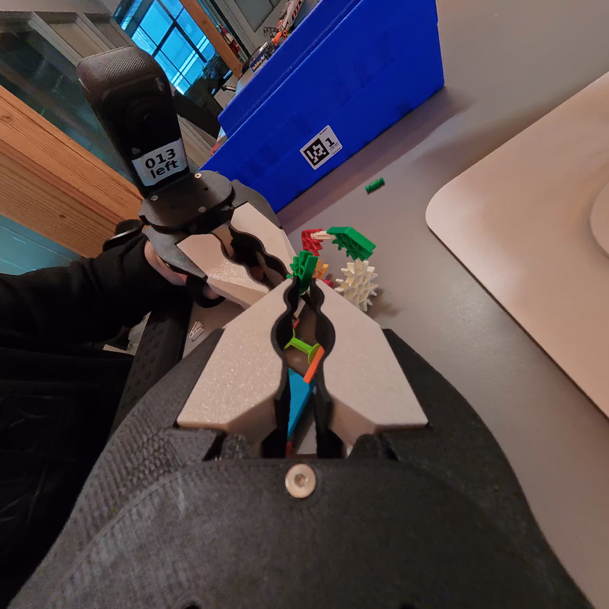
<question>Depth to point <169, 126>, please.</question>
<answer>173 mm.</answer>
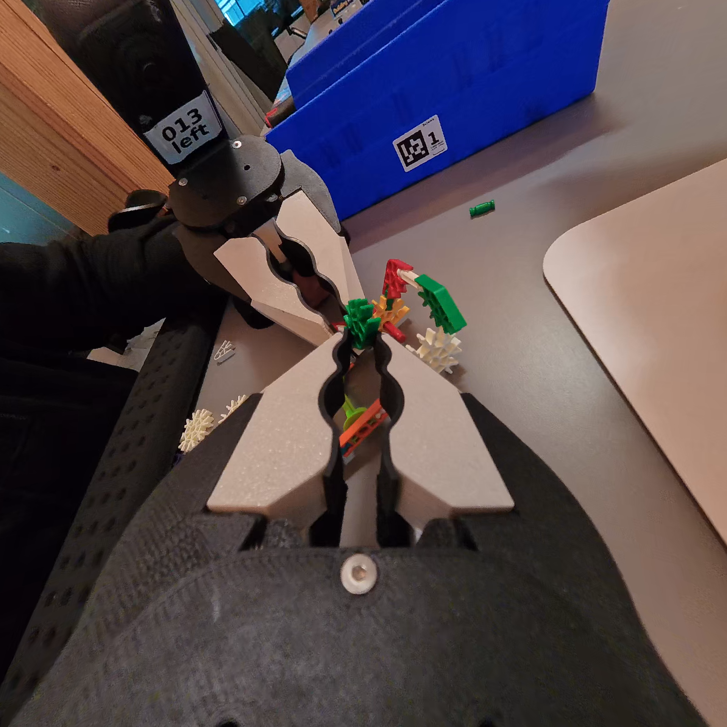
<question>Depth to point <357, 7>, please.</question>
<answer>1111 mm.</answer>
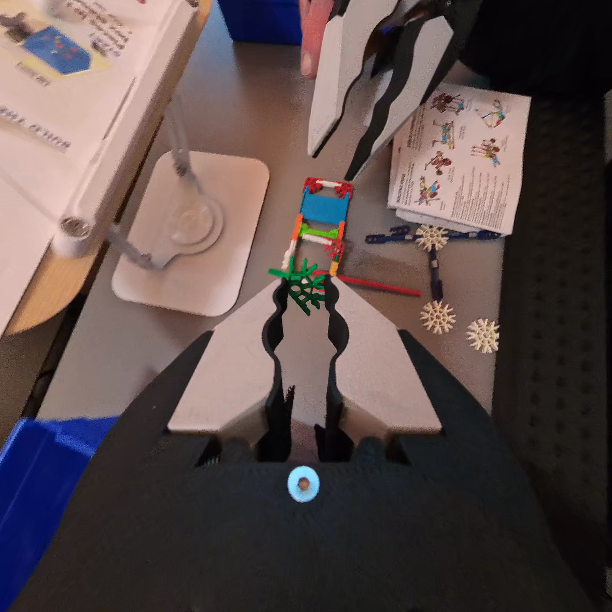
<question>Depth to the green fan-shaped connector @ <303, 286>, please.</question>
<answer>148 mm.</answer>
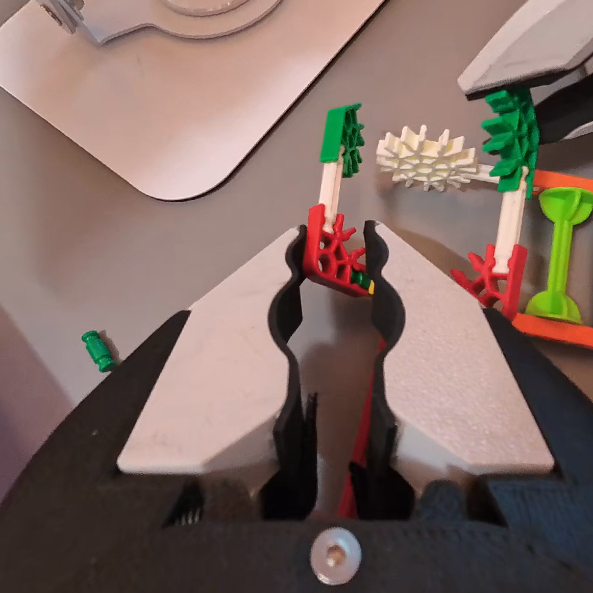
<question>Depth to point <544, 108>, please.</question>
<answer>122 mm.</answer>
